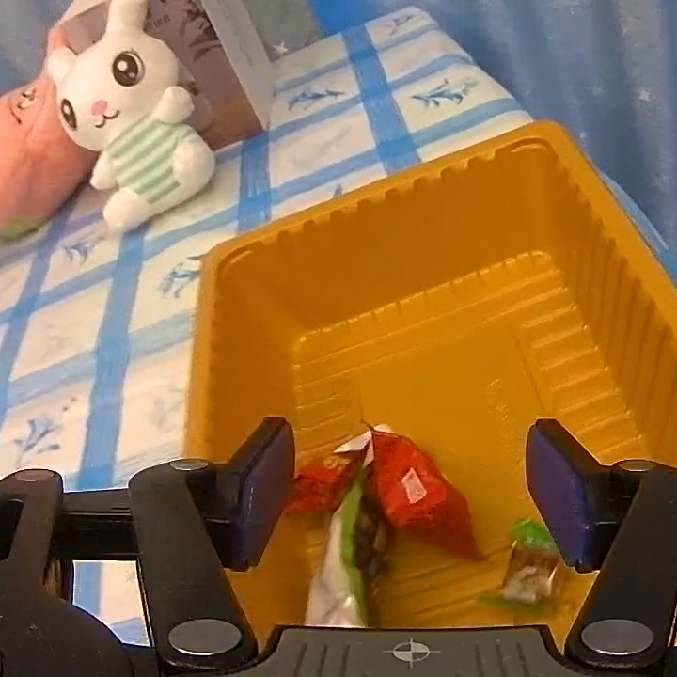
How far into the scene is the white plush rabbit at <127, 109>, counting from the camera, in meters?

0.535 meters

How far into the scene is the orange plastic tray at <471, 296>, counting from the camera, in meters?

0.396 meters

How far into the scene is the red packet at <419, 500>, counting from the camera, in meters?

0.268 meters

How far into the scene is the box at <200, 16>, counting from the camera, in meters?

0.575 meters

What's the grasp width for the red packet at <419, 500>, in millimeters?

28 millimeters

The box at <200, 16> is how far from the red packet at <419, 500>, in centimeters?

47.7 centimeters

